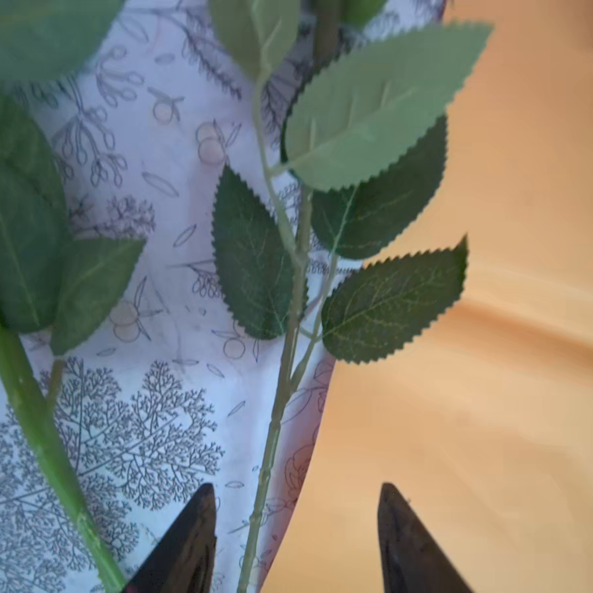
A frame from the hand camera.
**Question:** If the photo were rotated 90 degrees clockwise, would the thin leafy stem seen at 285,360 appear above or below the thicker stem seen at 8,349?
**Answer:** Below

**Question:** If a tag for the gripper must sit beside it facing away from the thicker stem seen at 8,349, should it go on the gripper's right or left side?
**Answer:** Right

